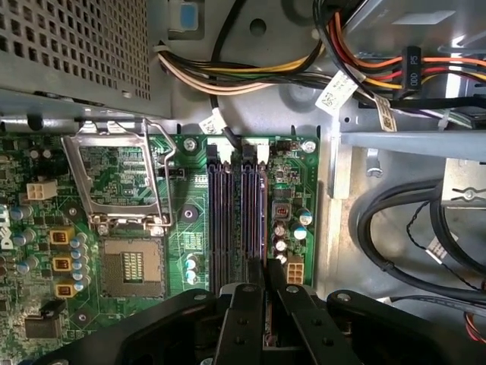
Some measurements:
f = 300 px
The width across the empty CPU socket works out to 4.1 cm.
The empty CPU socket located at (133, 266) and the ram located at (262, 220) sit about 9.1 cm from each other.
